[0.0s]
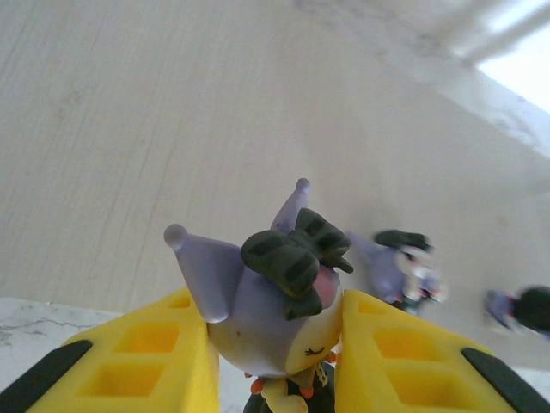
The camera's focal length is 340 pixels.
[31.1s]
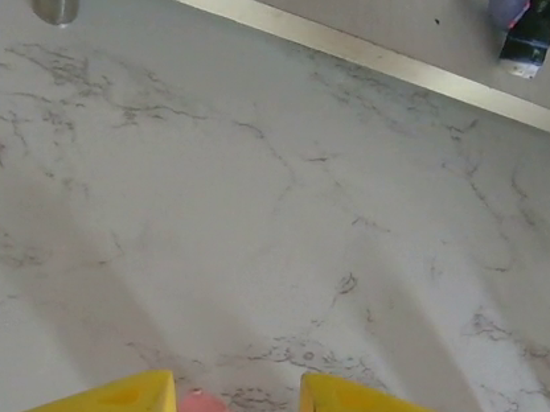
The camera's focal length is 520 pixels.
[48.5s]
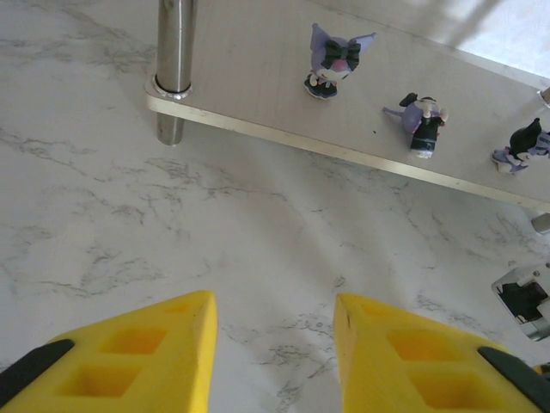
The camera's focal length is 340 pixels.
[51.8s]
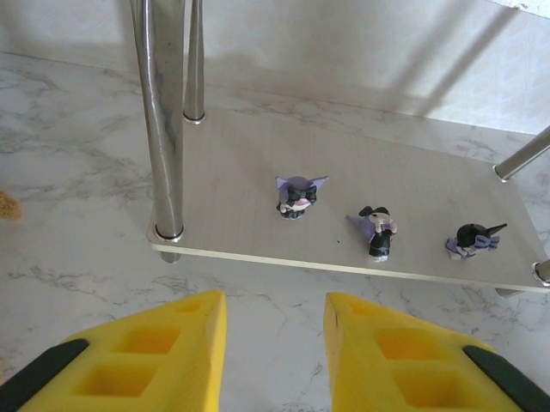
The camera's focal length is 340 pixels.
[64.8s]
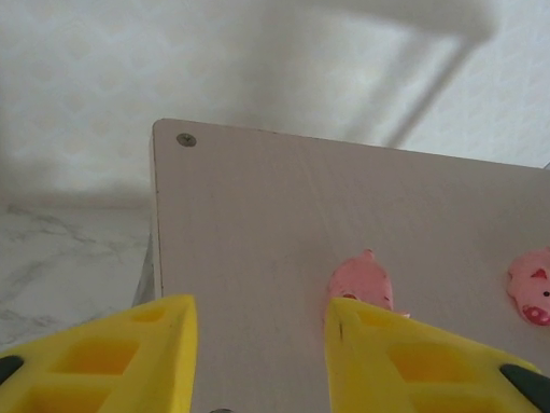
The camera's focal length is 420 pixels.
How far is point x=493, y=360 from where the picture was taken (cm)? 6.6
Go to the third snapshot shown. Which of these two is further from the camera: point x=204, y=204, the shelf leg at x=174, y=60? point x=204, y=204
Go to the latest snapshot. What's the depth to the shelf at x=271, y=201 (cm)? 24.7
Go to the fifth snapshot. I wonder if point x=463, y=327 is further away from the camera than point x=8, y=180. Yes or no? no
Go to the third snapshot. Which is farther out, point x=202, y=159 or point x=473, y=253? point x=473, y=253
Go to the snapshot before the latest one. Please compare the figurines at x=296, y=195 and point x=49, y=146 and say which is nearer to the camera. figurines at x=296, y=195
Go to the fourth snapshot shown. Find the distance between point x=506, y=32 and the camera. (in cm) 49.6
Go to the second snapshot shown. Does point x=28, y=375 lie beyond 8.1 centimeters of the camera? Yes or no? yes
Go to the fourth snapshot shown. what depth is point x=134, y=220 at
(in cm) 39.9
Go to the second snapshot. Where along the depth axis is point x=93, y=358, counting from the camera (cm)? 20.8
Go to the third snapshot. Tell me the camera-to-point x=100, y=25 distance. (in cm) 35.5
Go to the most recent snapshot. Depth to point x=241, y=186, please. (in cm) 24.6
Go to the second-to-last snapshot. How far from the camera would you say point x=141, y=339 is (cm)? 7.0
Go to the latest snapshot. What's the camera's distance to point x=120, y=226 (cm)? 60.7
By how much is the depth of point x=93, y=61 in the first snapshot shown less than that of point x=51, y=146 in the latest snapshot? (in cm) 35.1
